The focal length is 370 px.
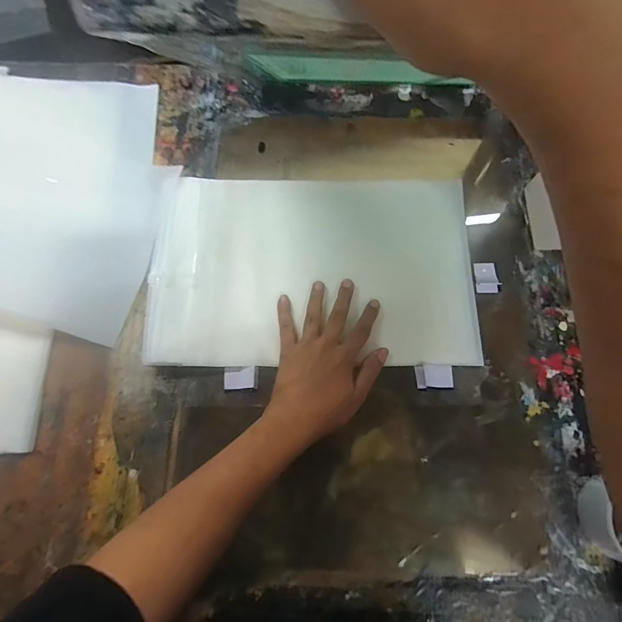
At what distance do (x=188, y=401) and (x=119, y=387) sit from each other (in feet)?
0.265

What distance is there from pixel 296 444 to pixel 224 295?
0.195m

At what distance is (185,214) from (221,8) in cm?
36.4

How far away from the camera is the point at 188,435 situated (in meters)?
0.420

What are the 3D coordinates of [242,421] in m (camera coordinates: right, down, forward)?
(-0.077, 0.125, 0.420)

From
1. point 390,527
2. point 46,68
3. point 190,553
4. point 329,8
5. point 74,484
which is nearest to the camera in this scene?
point 329,8

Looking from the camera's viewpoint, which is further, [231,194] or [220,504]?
[231,194]

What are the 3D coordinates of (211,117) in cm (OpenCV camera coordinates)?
(-14.6, -28.2, 54.3)

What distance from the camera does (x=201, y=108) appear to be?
54.6cm

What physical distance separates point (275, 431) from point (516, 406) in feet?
0.898

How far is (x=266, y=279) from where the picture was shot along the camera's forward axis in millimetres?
466

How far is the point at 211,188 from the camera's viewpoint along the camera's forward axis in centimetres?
48.5

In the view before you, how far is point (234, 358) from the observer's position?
440 millimetres

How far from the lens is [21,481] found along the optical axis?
403 millimetres

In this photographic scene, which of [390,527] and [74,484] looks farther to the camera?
[390,527]

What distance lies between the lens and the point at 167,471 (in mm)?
409

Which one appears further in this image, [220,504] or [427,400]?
[427,400]

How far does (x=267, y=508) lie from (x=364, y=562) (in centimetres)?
17.9

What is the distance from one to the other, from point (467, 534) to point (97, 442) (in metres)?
0.415

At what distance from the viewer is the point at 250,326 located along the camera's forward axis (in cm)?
44.9

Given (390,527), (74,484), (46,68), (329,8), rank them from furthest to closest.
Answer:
(46,68)
(390,527)
(74,484)
(329,8)

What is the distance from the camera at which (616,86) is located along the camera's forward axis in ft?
0.341

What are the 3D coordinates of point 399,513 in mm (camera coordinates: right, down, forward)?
(112, 255, 469)
